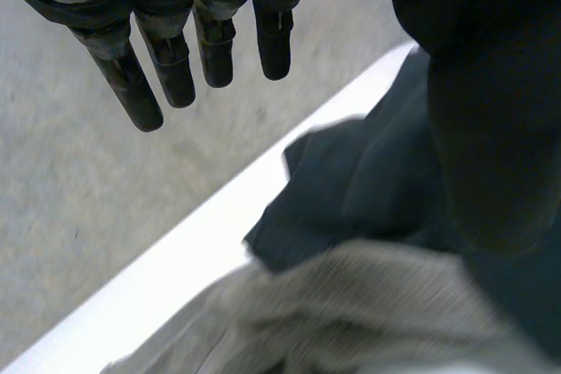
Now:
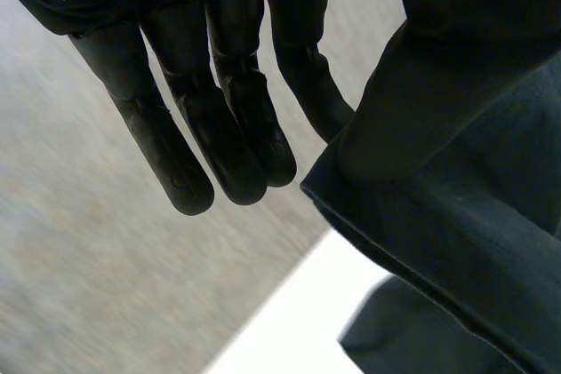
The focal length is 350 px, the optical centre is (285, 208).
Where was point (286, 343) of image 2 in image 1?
[153, 288]
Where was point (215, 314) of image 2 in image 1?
[70, 250]
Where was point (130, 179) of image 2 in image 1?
out of view
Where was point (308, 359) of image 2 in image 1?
[173, 307]
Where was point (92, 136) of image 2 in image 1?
out of view
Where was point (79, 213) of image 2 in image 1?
out of view
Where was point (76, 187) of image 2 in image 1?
out of view
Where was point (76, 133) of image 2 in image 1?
out of view
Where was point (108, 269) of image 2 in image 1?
out of view
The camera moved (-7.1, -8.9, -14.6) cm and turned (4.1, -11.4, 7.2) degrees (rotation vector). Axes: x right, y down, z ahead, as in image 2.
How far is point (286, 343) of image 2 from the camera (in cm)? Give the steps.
Match in image 1: (153, 288)
Lens distortion: small
Corrected for the turn = (153, 288) rotated by (-4.1, 11.4, -7.2) degrees = (238, 321)
Parallax in x = 238 - 286 = -48 px
Pixels from centre = 238 - 285 = -47 px
Depth = (focal length * move right - pixels from centre * move ahead) / parallax = (350 * (-7.1) - (-47) * (-14.6)) / (-48) = (-2485 - 686.2) / (-48) = -3171.2 / (-48) = 66.1 cm
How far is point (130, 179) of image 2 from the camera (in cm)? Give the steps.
Match in image 1: out of view, so can't triangulate
Depth by eye: about 69.8 cm
